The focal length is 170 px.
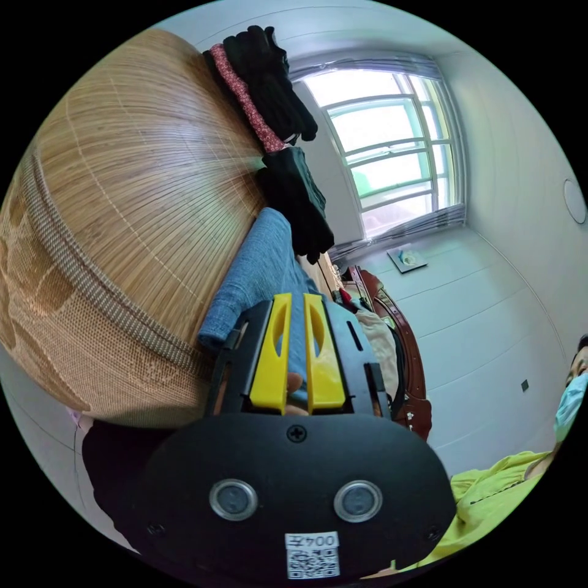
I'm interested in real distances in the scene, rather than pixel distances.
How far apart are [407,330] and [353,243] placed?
197.3 centimetres

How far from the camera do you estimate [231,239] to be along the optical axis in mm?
231

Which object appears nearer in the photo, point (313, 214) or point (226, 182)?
point (226, 182)

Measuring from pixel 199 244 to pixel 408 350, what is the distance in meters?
2.329

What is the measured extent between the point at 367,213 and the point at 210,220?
3.519 meters

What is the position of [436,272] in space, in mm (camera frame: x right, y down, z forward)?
(2433, -478, 2395)

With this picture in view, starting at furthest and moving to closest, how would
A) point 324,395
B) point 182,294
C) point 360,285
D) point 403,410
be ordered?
point 360,285, point 403,410, point 182,294, point 324,395

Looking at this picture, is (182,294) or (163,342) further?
(182,294)

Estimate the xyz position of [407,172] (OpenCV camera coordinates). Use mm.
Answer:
(2068, -2357, 2275)

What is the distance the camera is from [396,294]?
2549mm

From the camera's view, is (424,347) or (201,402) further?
(424,347)

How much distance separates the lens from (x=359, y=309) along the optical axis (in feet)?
4.128

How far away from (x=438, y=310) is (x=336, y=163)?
8.978ft

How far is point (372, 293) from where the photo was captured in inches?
104.00

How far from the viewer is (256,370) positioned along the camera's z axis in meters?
0.073

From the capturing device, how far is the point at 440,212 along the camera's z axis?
8.494ft

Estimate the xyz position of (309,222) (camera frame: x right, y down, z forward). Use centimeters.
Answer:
(4.5, -25.2, 53.2)

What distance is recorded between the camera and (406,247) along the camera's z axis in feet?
9.911

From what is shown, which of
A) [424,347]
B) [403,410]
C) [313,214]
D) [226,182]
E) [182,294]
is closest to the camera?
[182,294]

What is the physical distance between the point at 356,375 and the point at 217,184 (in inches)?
12.21

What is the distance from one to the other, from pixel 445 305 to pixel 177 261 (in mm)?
2993

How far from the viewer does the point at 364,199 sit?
2.775 metres

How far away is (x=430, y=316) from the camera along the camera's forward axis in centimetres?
203.9
